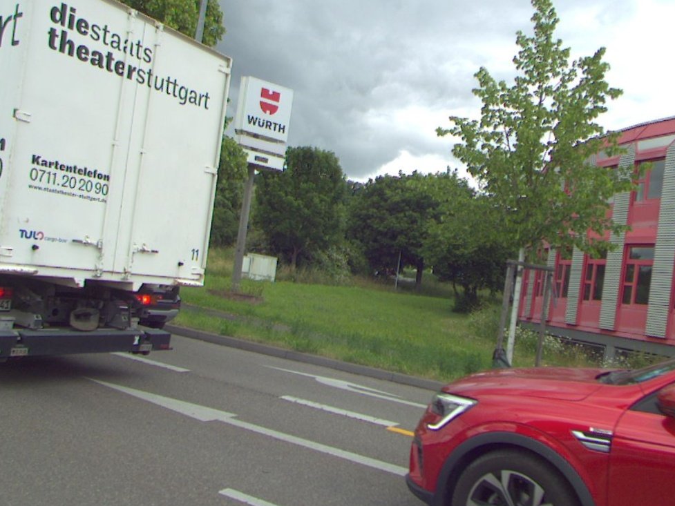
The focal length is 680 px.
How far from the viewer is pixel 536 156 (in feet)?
36.0

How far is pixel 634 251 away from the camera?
2359 centimetres

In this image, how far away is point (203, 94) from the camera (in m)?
7.64

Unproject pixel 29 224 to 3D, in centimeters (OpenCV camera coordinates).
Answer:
(-271, -25, 599)

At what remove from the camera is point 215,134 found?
7.88m

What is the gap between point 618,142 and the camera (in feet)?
37.5

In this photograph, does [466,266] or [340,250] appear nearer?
[466,266]

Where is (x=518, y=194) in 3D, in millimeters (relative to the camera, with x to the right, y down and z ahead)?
(3153, -978, 11900)

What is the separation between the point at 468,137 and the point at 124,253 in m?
7.03

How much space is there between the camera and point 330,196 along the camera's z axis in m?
49.9

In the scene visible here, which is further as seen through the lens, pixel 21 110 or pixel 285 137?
pixel 285 137

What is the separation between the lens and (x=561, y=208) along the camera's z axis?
34.7 feet

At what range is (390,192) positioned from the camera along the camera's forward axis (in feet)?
191

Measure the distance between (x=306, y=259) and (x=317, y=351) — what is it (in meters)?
41.3

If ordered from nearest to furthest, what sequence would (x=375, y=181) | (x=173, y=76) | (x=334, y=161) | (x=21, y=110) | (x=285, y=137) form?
(x=21, y=110)
(x=173, y=76)
(x=285, y=137)
(x=334, y=161)
(x=375, y=181)

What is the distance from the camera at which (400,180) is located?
194 ft

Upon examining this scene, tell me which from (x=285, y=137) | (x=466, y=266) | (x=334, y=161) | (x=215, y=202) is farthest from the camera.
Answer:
(x=334, y=161)

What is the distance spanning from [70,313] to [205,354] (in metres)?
3.62

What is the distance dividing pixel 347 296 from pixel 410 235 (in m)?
15.2

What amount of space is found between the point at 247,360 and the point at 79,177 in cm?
477

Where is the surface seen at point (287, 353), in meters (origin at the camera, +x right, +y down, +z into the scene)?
(-0.84, 1.64, 11.44)

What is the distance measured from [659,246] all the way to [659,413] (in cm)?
2065

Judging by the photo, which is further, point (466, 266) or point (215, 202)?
point (466, 266)
